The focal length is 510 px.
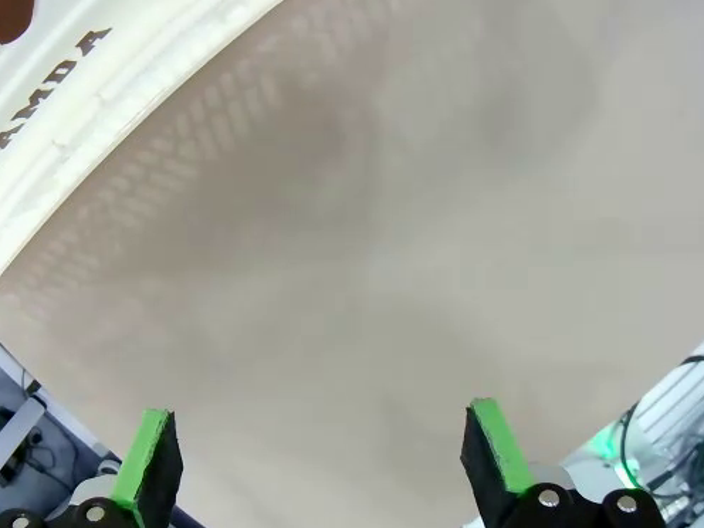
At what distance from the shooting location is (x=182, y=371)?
316 mm

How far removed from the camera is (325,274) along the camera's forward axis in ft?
0.99

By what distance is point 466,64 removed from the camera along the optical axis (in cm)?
27.0

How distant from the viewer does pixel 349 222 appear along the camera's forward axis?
0.29m

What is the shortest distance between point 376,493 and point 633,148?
0.30 m

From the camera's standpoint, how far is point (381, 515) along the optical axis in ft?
1.19

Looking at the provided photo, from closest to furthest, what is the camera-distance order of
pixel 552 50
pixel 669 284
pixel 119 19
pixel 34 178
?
pixel 119 19 → pixel 34 178 → pixel 552 50 → pixel 669 284

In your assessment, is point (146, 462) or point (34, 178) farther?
point (34, 178)

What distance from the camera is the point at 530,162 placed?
288mm

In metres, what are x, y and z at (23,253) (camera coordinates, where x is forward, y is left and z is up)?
(0.287, 0.212, 0.008)

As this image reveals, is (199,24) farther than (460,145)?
No

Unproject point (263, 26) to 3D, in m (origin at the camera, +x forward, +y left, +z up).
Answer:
(0.258, 0.047, 0.130)

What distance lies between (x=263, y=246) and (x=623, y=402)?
0.29 m

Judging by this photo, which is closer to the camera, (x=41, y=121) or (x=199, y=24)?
(x=41, y=121)

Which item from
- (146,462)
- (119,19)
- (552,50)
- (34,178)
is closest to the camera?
(146,462)

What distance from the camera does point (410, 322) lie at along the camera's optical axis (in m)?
0.31

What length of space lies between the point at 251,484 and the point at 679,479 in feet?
1.67

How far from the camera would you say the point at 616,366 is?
0.34 meters

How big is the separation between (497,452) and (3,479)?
1.88 metres

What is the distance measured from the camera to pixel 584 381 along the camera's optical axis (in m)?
0.34

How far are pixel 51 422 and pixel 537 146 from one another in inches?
59.47

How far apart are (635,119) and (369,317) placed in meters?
0.21

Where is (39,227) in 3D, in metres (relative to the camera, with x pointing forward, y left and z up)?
(0.281, 0.196, 0.024)
